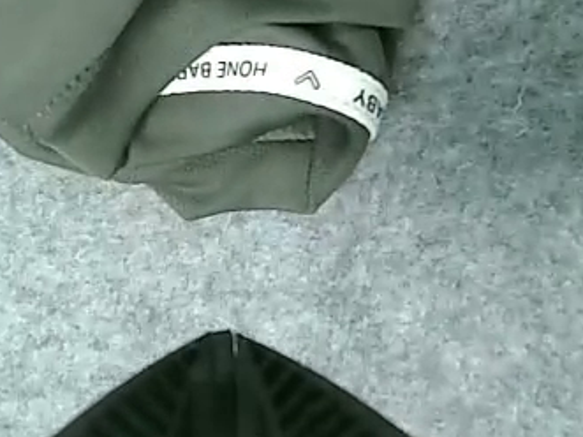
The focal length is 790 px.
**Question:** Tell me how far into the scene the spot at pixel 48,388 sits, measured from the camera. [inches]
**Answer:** 8.4 inches

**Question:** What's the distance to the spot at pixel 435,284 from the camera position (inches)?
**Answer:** 7.7 inches

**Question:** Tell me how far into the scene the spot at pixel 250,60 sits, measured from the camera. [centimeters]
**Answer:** 16.9 centimeters

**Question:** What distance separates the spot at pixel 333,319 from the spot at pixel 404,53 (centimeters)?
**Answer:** 6.7 centimeters

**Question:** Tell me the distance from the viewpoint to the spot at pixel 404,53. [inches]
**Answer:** 7.2 inches

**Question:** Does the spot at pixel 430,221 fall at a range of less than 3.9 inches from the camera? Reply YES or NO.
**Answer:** NO

